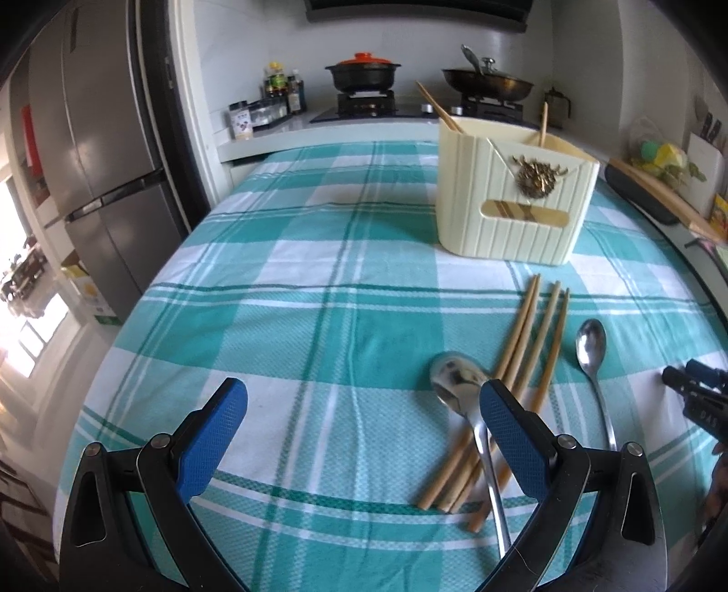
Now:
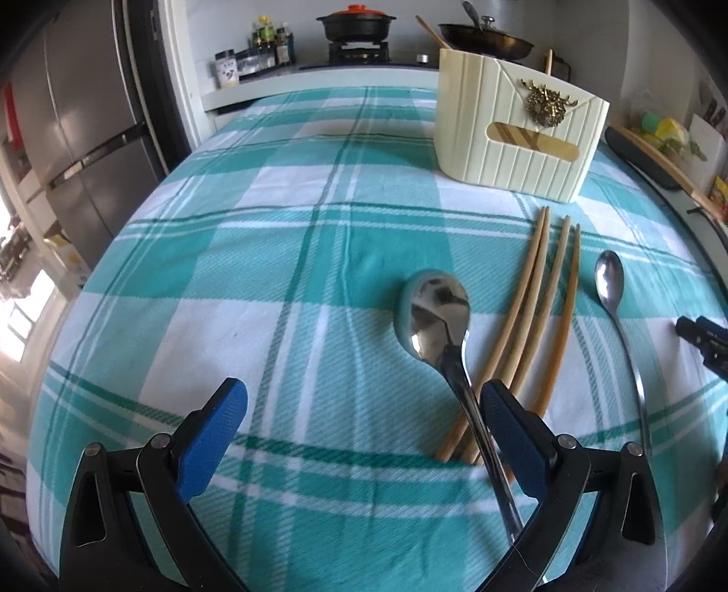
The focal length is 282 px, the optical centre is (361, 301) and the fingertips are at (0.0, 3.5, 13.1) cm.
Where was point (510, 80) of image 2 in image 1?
[502, 158]
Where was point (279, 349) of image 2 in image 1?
[298, 420]
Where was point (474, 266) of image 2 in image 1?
[463, 345]
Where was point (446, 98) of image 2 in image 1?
[444, 177]
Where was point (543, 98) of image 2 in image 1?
[533, 172]
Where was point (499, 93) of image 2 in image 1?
[492, 172]
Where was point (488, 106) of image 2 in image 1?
[481, 186]
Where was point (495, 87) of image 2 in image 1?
[488, 166]
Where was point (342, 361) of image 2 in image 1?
[348, 432]
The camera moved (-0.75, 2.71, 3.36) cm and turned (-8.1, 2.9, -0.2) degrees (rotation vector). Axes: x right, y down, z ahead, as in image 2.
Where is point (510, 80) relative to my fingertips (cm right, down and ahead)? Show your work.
Same point in image 1: (502, 158)
Lens distortion: too large to triangulate
Estimated depth ≈ 14.5 cm
Right of the camera ≈ 11.7 cm
Down from the camera ≈ -17.3 cm
Offset = (right, down, depth) - fingertips = (11.7, -17.3, 14.5) - (0.0, 3.5, 13.1) = (11.7, -20.8, 1.4) cm
Between the fingers? no
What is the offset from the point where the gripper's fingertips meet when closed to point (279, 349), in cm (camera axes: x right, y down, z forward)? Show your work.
Same point in image 1: (298, 420)
Lens distortion: too large to triangulate
Estimated depth ≈ 13.7 cm
Right of the camera ≈ -4.2 cm
Down from the camera ≈ 2.4 cm
Offset = (right, down, depth) - fingertips = (-4.2, 2.4, 13.7) - (0.0, 3.5, 13.1) = (-4.2, -1.1, 0.6) cm
Between the fingers? maybe
